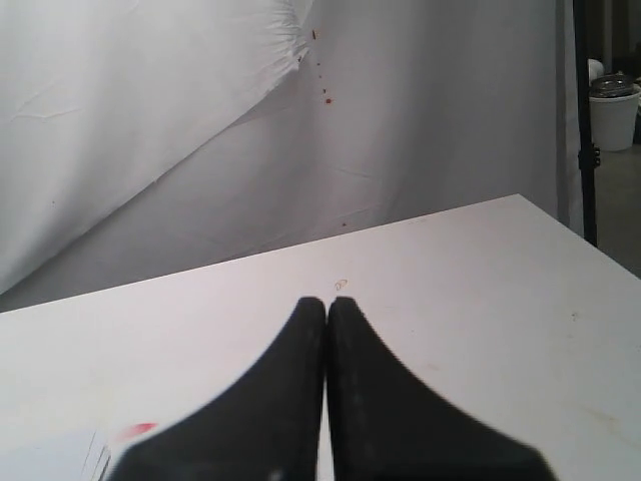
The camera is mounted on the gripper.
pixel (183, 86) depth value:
0.831 m
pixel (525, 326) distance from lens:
0.437 m
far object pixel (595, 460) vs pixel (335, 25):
pixel (335, 25)
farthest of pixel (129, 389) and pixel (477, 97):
pixel (477, 97)
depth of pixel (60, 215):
0.897 m
